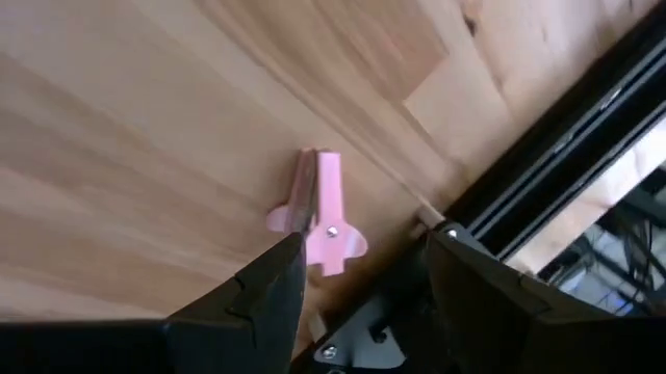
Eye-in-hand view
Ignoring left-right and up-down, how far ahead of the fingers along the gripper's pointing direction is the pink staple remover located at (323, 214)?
1.5 in
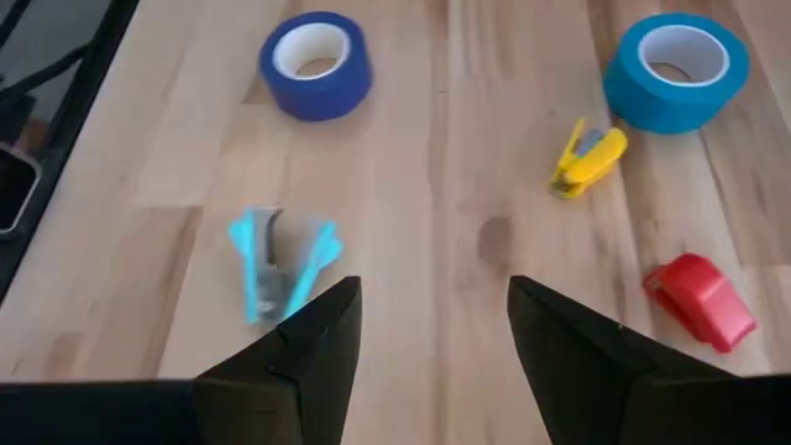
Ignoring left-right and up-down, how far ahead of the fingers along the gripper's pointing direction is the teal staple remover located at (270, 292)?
2.5 in
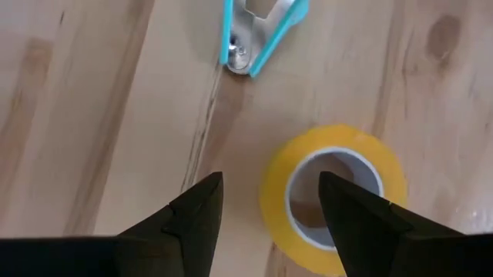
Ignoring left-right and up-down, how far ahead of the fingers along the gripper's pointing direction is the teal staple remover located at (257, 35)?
1.8 in
